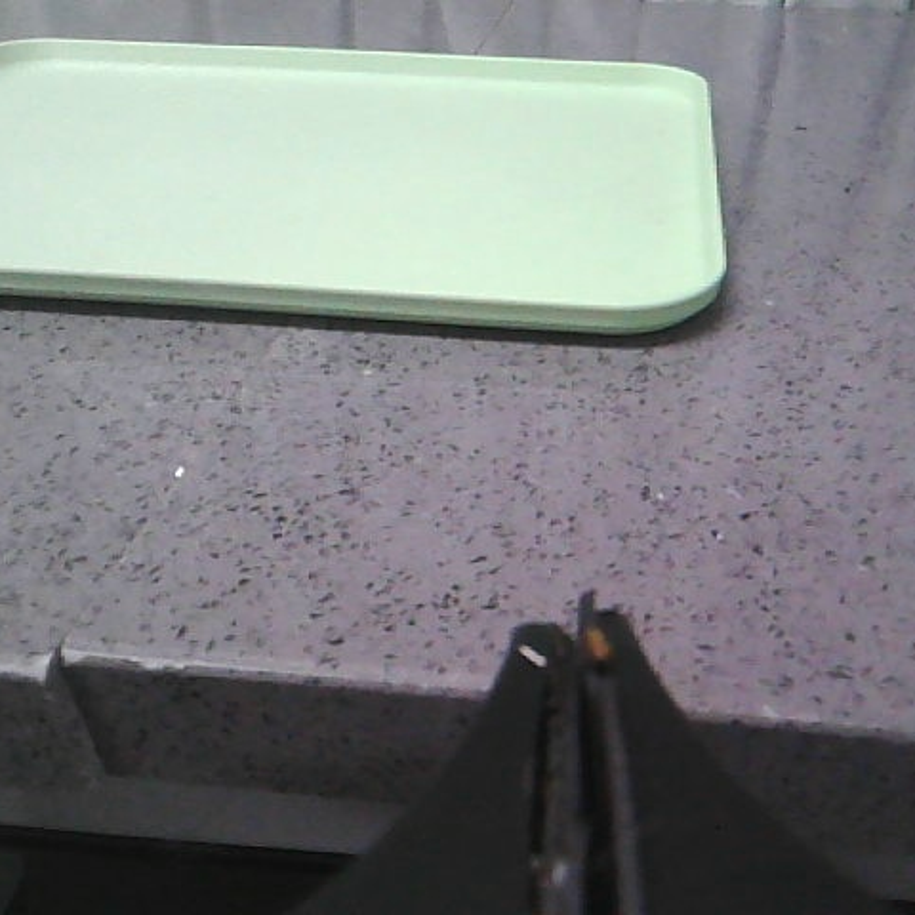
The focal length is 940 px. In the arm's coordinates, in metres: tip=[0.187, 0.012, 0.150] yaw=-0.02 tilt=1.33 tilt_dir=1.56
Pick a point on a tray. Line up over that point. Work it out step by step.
Tray: pixel (500, 191)
Where the gripper would land: (585, 902)
Error right in the image ≈ -0.028 m
Error up in the image ≈ 0.278 m
Image right, in the arm's axes = (cos(yaw), sin(yaw)) = (cos(-0.02), sin(-0.02)) = (1.000, -0.020)
Image up, in the arm's axes = (-sin(yaw), cos(yaw)) = (0.020, 1.000)
Move = error right × image right + error up × image up = -0.028 × (1.000, -0.020) + 0.278 × (0.020, 1.000) = (-0.022, 0.279) m
Goal = tip + move = (0.187, 0.012) + (-0.022, 0.279) = (0.165, 0.291) m
Distance to move = √((-0.022)² + 0.279²) = 0.280 m
Lined up already (within 0.02 m)? 0.280 ≥ 0.02, so no
